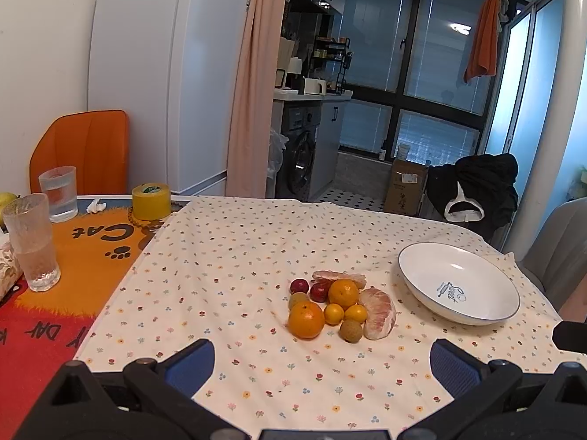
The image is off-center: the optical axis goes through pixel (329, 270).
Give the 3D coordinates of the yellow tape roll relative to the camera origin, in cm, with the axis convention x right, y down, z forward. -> (-32.1, -12.6, 54.5)
